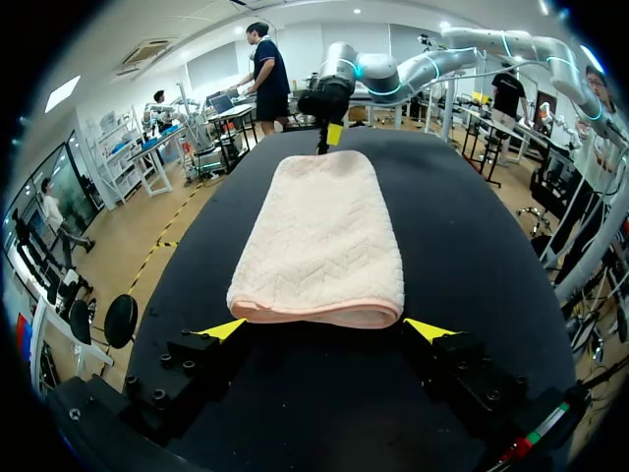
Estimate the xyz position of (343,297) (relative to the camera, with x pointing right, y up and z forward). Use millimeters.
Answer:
(17, -44, 163)

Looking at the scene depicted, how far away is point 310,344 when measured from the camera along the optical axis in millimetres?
198

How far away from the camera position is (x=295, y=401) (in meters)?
0.156

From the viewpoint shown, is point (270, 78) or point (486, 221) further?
point (270, 78)

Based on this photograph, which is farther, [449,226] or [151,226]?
[151,226]

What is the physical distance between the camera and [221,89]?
9.257 feet

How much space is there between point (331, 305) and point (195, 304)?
19.6cm

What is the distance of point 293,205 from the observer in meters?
0.280

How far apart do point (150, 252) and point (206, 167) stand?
115.7cm

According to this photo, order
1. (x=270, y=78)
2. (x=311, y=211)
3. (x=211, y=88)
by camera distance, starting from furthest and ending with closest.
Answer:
(x=211, y=88), (x=270, y=78), (x=311, y=211)

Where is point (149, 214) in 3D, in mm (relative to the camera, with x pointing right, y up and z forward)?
(-1994, 328, 1778)

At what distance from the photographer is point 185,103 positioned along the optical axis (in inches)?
63.59

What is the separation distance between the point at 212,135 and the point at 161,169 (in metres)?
0.781

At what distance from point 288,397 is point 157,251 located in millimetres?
1817

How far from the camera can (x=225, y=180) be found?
47.0 cm

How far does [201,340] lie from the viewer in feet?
0.226

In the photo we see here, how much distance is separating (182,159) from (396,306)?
324.7cm

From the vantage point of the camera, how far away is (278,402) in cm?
15.5

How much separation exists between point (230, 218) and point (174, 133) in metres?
2.714

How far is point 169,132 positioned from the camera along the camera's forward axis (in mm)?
1956

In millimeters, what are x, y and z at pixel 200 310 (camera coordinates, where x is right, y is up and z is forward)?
(-159, -87, 227)

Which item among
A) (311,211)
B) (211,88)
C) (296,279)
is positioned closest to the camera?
(296,279)

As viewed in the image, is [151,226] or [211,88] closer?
[151,226]
